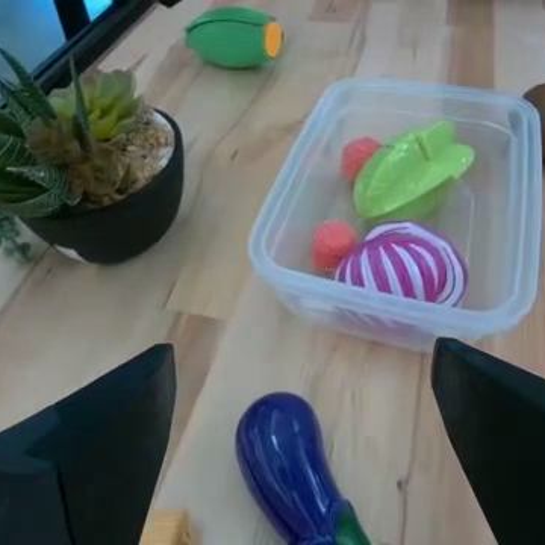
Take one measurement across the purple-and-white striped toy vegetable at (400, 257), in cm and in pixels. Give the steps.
Physical span ≈ 5.3 cm
Edges: (354, 248), (467, 271)
Span in pixels = sqrt((467 - 354)^2 + (271 - 248)^2) = 115 px
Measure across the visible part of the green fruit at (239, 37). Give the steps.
Physical span ≈ 8.5 cm
Edges: (186, 37), (282, 37)
Span in pixels = 282 - 186 = 96 px
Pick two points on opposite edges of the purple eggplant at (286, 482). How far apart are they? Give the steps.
Physical span ≈ 3.0 cm
Edges: (255, 496), (327, 465)
Span in pixels = sqrt((327 - 255)^2 + (496 - 465)^2) = 78 px
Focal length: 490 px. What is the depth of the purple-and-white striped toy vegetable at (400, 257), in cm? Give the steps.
Depth = focal length * physical span / span in pixels = 490 * 5.3 / 115 = 22.6 cm
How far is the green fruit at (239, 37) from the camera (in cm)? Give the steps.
Depth = focal length * physical span / span in pixels = 490 * 8.5 / 96 = 43.4 cm
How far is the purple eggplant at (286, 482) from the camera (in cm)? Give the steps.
Depth = focal length * physical span / span in pixels = 490 * 3.0 / 78 = 18.8 cm
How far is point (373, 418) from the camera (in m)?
0.221
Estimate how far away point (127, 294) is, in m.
0.279
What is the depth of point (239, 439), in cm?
19.5
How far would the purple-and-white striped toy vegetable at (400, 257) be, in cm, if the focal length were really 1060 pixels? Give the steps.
Depth = focal length * physical span / span in pixels = 1060 * 5.3 / 115 = 48.9 cm
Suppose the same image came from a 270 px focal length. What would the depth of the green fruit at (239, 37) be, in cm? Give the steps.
Depth = focal length * physical span / span in pixels = 270 * 8.5 / 96 = 23.9 cm
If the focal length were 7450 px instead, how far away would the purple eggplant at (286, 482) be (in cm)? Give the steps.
Depth = focal length * physical span / span in pixels = 7450 * 3.0 / 78 = 286.5 cm
